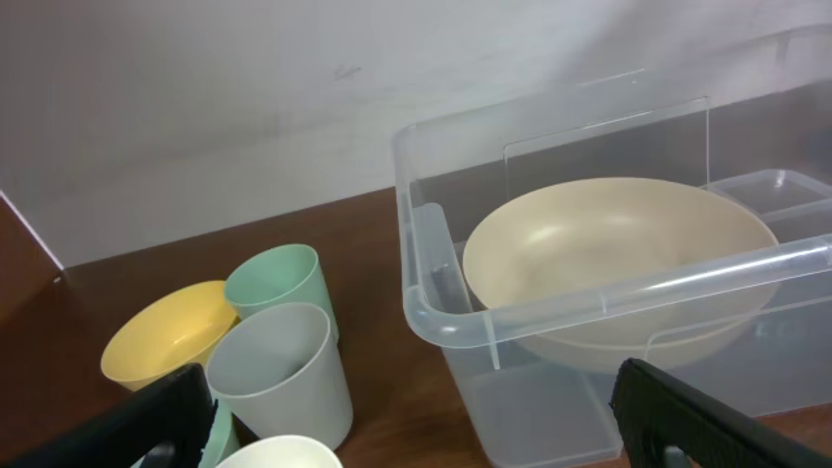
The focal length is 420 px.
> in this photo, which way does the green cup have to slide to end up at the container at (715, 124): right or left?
Right
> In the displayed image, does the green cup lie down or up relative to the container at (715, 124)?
Down
